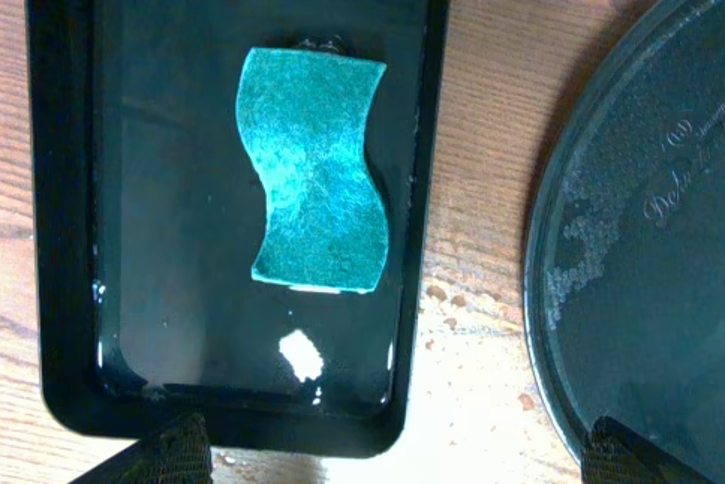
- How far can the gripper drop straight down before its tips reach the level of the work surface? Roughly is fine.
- about 186mm
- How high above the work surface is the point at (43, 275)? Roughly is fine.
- about 37mm
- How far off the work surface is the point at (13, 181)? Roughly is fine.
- about 0mm
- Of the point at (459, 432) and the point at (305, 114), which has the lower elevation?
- the point at (459, 432)
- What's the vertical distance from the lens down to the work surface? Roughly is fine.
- about 274mm
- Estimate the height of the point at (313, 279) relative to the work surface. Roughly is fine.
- about 34mm
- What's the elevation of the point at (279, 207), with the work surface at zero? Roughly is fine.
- about 30mm
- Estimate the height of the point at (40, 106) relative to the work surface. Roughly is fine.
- about 36mm
